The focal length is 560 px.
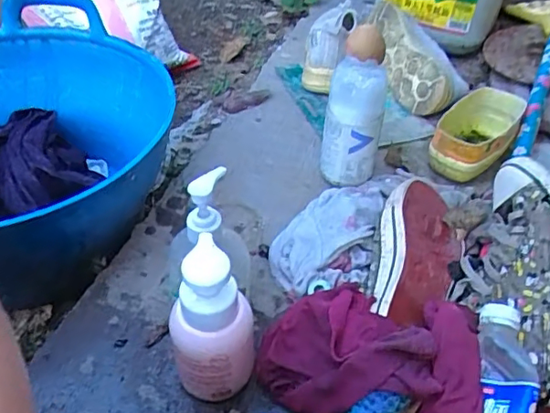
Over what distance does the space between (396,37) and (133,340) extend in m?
0.619

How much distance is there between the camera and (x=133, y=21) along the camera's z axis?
0.925 m

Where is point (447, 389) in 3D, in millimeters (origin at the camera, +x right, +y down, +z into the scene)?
(134, 143, 439)

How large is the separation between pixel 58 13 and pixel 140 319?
0.547m

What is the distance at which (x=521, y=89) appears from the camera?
0.870m

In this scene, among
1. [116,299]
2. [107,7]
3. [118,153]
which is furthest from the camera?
[107,7]

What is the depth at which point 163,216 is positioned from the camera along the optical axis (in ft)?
2.192

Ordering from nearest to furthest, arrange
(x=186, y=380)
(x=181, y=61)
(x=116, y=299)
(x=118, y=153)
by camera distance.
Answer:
1. (x=186, y=380)
2. (x=116, y=299)
3. (x=118, y=153)
4. (x=181, y=61)

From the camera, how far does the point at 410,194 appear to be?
24.40 inches

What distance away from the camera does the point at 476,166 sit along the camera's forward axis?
0.708 m

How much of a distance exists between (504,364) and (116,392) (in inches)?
13.13

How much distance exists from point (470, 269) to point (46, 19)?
2.370 ft

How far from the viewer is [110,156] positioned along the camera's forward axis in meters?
0.798

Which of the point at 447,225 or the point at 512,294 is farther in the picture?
the point at 447,225

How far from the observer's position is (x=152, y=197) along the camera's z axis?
2.569 ft

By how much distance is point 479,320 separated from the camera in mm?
481

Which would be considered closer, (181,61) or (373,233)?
(373,233)

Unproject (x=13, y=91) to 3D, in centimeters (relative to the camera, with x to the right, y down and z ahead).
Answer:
(-36.4, -16.0, 78.5)

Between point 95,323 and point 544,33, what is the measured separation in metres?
0.809

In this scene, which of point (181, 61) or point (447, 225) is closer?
point (447, 225)

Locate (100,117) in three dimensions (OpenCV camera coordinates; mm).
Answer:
(-246, -125, 792)

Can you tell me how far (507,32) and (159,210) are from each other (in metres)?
0.680

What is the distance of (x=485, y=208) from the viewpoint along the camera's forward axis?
62.5 centimetres
